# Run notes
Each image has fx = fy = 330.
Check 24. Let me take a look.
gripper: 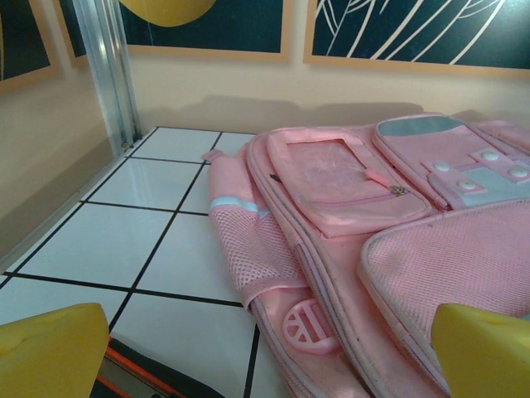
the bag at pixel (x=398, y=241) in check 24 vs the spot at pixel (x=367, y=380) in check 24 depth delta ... 2.2 inches.
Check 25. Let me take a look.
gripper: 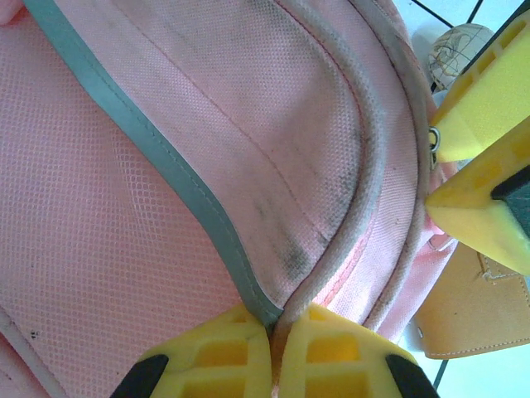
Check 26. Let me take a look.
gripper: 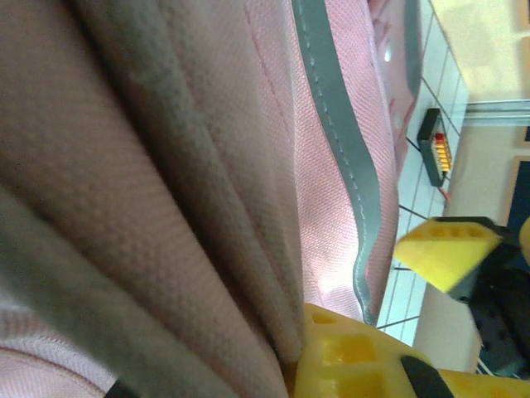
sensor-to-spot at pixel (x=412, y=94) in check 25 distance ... 4.7 inches.
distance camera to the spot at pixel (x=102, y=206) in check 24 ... 13.1 inches.
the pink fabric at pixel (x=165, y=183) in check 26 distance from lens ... 2.4 inches.
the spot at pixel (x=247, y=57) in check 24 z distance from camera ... 17.3 inches.
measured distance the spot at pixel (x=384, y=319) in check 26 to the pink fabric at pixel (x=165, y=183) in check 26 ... 22.5 inches.
